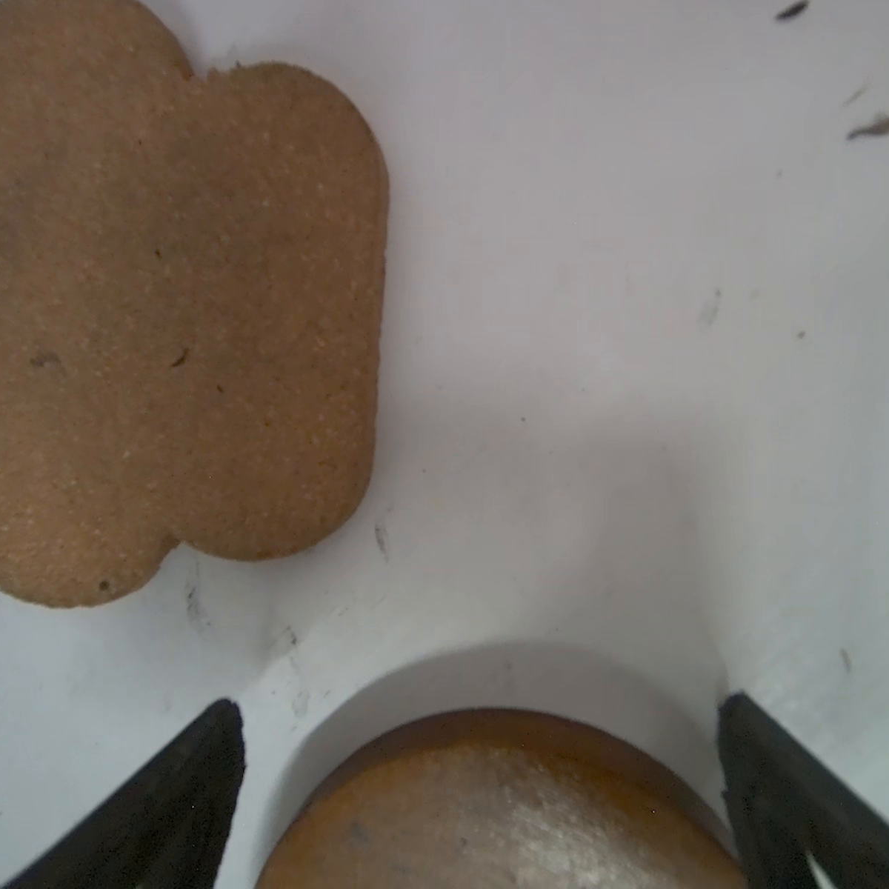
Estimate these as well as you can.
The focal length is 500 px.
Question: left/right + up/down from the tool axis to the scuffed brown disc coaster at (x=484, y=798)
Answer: 1 millimeter to the right / 9 millimeters down

